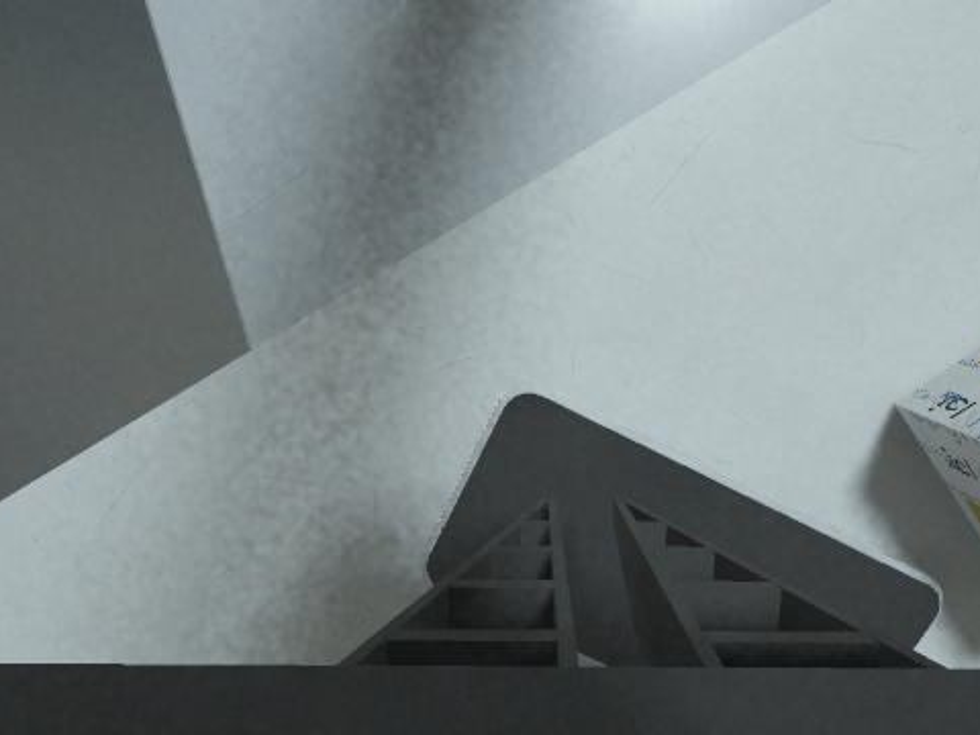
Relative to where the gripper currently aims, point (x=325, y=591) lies 7.9 cm to the left and 5.5 cm down.
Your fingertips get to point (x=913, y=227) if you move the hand 9.6 cm to the right, 6.0 cm up and 5.4 cm forward.
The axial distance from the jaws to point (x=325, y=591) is 5.9 cm.
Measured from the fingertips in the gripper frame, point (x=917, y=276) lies 9.9 cm to the right, 4.7 cm up and 5.5 cm forward.
